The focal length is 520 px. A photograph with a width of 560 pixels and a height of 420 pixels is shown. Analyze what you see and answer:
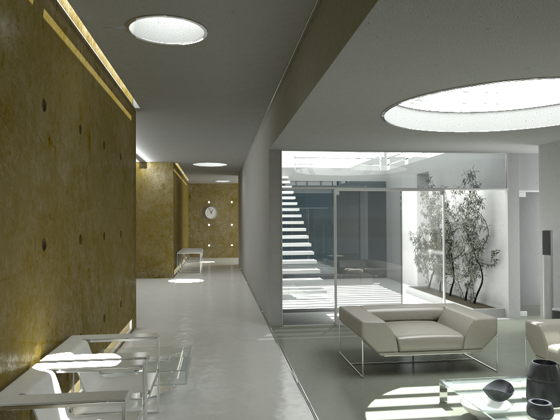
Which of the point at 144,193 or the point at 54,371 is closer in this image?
the point at 54,371

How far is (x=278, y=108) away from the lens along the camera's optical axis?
22.1 feet

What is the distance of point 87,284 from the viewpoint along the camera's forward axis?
4.96 meters

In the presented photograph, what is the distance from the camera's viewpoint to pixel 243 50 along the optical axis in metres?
5.15

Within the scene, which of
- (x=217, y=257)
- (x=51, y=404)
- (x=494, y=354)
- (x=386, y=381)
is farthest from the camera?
(x=217, y=257)

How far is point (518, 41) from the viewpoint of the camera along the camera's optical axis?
319 centimetres

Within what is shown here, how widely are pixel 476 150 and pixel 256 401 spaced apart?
18.2ft

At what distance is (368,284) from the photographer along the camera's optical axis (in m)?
8.09

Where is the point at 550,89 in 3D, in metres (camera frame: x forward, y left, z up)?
(5.47, -2.85, 1.26)

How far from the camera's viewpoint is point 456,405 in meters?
4.50

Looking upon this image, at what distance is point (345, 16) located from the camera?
10.6ft

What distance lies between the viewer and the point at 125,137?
23.1ft

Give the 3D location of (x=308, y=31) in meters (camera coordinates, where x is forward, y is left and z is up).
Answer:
(4.51, -0.25, 1.55)

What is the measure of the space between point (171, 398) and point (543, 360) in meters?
3.17

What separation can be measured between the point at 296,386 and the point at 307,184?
12.1ft

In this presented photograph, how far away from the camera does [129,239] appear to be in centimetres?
738

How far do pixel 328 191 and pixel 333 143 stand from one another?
3.27ft

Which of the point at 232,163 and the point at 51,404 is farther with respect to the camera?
the point at 232,163

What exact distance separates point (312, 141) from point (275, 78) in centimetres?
125

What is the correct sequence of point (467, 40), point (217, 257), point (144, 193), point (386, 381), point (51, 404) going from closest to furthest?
1. point (51, 404)
2. point (467, 40)
3. point (386, 381)
4. point (144, 193)
5. point (217, 257)

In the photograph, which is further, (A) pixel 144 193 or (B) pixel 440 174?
(A) pixel 144 193

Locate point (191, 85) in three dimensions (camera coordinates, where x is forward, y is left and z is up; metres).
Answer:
(6.47, 1.10, 1.55)

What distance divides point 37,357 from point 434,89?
12.0 ft
